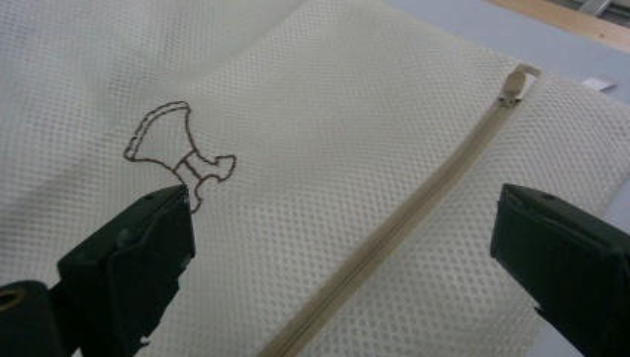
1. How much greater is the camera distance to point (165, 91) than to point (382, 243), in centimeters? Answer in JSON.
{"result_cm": 5.3}
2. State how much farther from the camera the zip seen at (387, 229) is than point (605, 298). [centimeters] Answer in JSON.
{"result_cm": 9.5}
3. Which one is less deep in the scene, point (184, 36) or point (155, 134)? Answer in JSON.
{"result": "point (155, 134)"}
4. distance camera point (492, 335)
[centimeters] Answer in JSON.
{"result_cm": 13.5}
